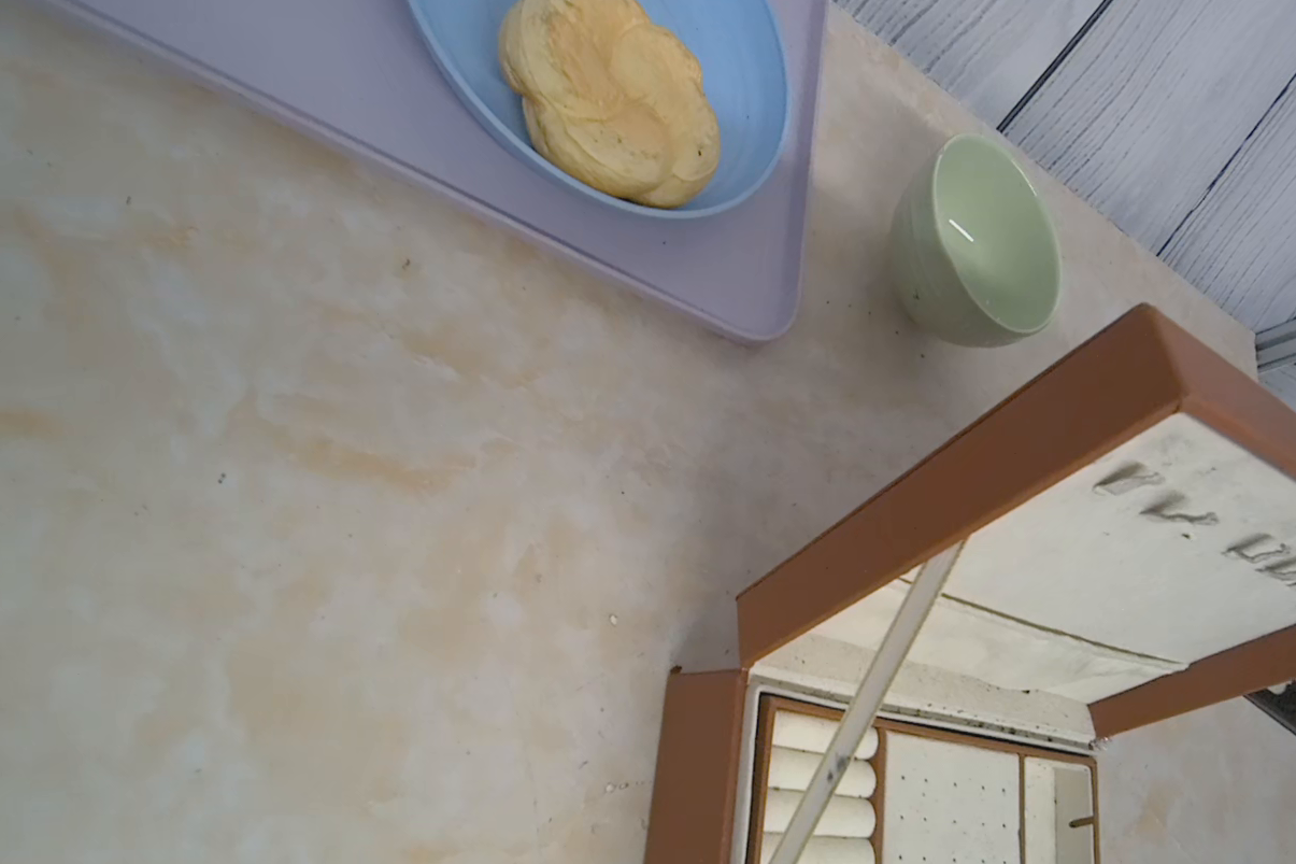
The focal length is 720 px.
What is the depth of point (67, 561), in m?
0.21
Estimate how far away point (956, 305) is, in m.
0.39
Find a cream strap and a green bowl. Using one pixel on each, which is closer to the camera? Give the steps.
Cream strap: at (869, 696), depth ≈ 21.0 cm
Green bowl: at (977, 239), depth ≈ 45.1 cm
Depths: 21.0 < 45.1
Closer: cream strap
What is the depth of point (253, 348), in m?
0.25
